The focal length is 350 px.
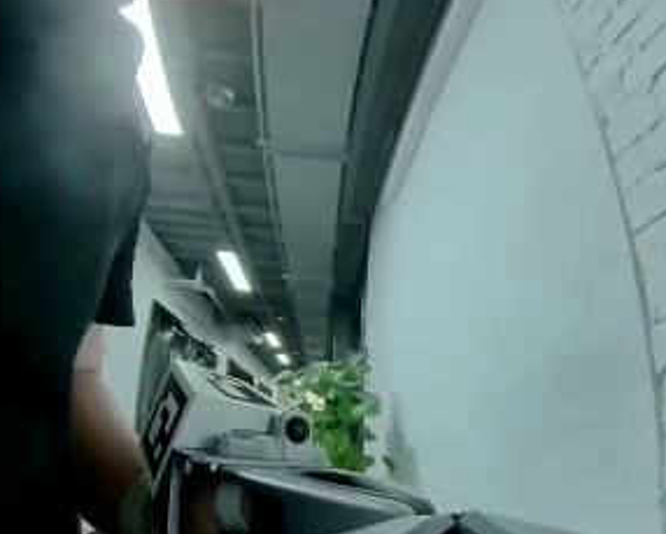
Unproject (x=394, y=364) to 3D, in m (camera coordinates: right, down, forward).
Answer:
(0.283, 0.469, 1.659)

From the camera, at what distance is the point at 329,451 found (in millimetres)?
1246

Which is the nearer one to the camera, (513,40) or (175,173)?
(513,40)

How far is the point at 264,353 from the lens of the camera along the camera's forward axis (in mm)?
5590

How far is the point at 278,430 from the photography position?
0.630ft

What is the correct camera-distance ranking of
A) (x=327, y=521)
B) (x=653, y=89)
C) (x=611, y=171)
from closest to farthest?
(x=327, y=521) → (x=653, y=89) → (x=611, y=171)

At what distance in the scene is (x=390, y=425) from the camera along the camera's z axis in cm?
168.9

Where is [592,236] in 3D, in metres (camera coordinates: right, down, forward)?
(0.349, -0.060, 0.405)

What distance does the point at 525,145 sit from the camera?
0.63 m

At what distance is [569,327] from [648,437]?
207mm

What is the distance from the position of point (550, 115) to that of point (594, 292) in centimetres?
35.6

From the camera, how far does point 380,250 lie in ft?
7.86

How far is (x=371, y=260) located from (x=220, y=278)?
2.45m

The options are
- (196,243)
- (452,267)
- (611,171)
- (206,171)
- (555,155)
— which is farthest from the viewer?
(196,243)

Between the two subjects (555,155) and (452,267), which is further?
(452,267)

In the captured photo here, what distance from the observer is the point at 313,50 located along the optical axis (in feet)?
5.65

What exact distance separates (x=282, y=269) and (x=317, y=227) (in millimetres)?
1017

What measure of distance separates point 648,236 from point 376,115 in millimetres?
1881

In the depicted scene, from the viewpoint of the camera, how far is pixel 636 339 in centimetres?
29.5

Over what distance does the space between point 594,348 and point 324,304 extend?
3.91 meters

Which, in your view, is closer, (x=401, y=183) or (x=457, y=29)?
(x=457, y=29)

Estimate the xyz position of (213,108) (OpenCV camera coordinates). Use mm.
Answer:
(-785, -993, 2336)

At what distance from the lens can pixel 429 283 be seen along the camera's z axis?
3.931 feet
